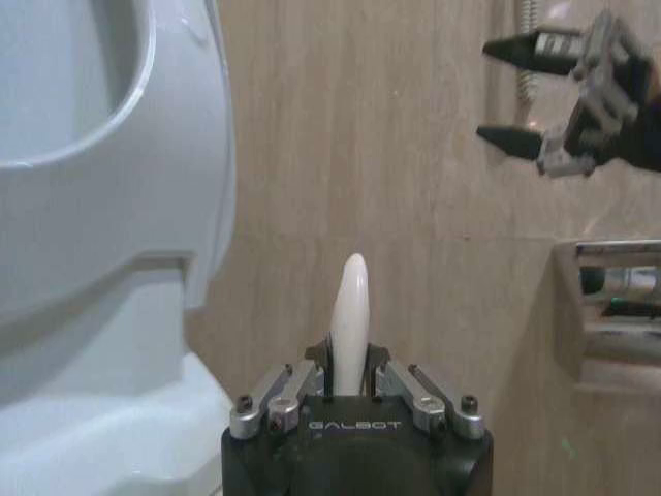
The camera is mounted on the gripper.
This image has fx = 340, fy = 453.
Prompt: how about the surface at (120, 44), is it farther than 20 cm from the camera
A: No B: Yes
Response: B

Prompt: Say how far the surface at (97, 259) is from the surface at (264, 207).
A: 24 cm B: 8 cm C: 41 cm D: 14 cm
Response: C

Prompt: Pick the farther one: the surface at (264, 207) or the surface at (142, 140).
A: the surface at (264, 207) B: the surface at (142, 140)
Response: A

